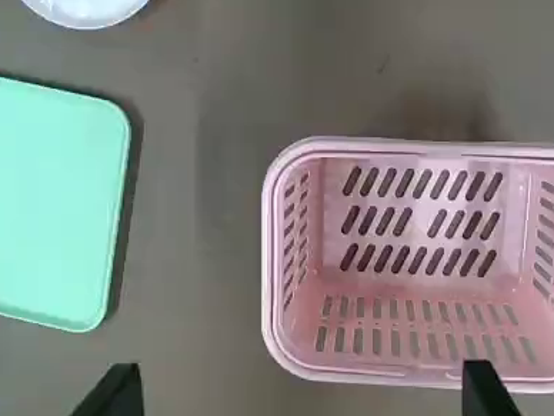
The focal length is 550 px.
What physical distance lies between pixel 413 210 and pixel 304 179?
12.6 cm

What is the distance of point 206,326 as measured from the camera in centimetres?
64.0

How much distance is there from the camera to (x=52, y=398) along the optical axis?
27.30 inches

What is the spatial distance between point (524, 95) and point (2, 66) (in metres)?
0.549

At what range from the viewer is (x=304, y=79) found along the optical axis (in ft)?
1.837

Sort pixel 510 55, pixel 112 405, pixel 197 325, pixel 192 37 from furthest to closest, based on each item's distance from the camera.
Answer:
pixel 197 325 → pixel 192 37 → pixel 510 55 → pixel 112 405

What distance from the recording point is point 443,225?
0.568m

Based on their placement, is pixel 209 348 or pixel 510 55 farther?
pixel 209 348

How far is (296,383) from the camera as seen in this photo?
2.087 feet

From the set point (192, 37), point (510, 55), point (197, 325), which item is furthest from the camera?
point (197, 325)

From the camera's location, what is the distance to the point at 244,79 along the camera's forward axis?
1.874ft

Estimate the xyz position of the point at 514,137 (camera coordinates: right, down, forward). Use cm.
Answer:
(24.0, -7.1, 53.4)

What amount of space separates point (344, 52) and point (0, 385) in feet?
1.825

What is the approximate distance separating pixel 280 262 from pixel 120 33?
306 millimetres

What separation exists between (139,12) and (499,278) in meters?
0.468

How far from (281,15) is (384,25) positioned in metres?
0.104

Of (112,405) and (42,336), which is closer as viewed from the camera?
(112,405)

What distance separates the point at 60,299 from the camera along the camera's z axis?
658 millimetres

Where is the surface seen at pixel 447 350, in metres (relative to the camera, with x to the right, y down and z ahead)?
(0.150, 0.125, 0.480)

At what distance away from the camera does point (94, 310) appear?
654 millimetres

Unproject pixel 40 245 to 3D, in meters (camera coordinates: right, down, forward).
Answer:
(-0.261, 0.040, 0.648)

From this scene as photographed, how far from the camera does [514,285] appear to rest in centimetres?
56.3

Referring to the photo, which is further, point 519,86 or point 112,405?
point 519,86
